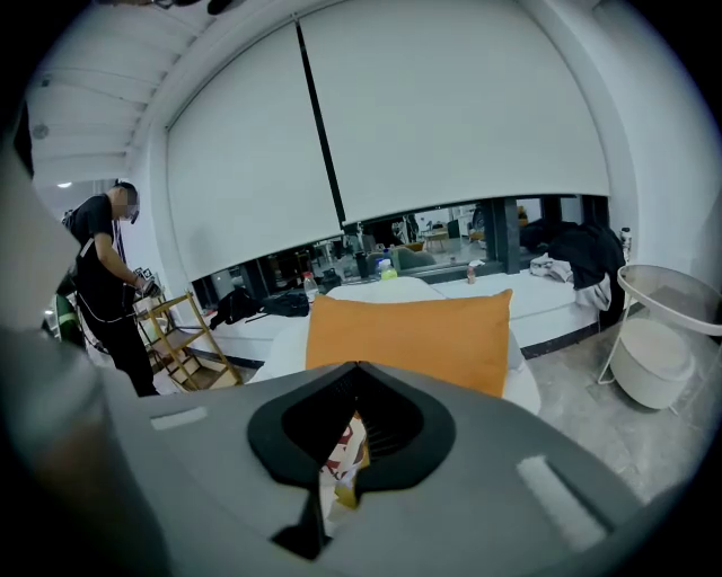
### Could you estimate how far the cushion near (406, 338) is from the camera?
329 mm

### What's farther from the viewpoint: the spot at pixel (355, 169) or the spot at pixel (417, 346)?
the spot at pixel (355, 169)

### Report the depth value at the spot at pixel (454, 354).
277 mm

### farther from camera: the spot at pixel (431, 142) than the spot at pixel (296, 176)? True or false?
false

### Is the spot at pixel (380, 254) at a shallower depth than the spot at pixel (328, 236)? True or false?
false

